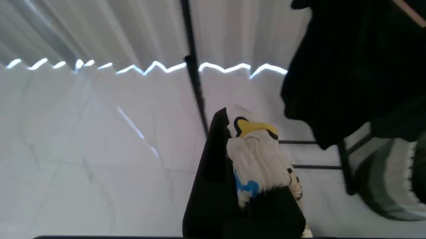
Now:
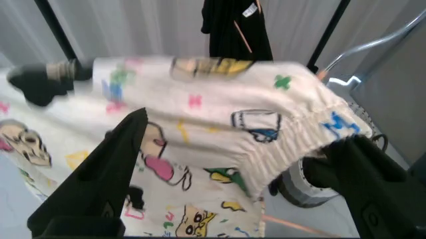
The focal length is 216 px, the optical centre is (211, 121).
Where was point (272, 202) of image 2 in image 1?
[345, 204]
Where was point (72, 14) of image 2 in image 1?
out of view
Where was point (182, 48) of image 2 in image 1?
[275, 20]
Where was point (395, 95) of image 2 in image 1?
out of view
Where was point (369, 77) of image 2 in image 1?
out of view
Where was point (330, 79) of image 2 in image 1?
out of view
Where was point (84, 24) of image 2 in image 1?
out of view
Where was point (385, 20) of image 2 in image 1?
out of view
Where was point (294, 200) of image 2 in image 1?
[375, 209]
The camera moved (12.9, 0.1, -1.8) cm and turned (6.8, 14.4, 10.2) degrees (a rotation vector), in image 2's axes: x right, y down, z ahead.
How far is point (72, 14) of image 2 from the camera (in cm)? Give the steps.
Match in image 1: out of view, so can't triangulate
Estimated depth ≈ 99.1 cm
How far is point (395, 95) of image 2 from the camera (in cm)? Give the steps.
Match in image 1: out of view, so can't triangulate
Estimated depth ≈ 142.6 cm
